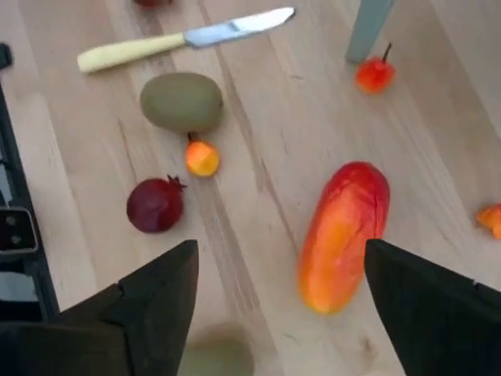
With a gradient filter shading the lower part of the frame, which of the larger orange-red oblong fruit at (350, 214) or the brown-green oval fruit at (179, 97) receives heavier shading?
The larger orange-red oblong fruit

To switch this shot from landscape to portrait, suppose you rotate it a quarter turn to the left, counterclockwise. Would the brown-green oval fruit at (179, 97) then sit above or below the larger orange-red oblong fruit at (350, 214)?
Below

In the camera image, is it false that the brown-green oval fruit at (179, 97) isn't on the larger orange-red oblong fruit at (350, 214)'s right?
No

